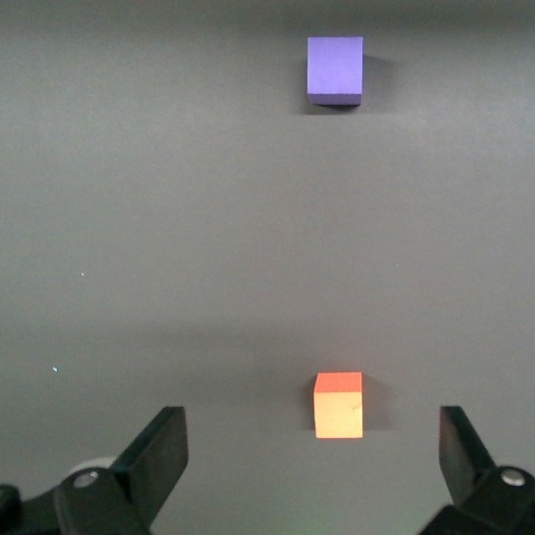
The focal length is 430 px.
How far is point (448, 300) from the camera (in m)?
0.568
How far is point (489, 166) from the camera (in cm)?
53.6
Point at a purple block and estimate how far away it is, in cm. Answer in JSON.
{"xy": [333, 56], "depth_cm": 47.0}
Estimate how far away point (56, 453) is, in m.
0.640
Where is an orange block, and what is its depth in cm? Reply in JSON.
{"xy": [338, 390], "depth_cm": 54.9}
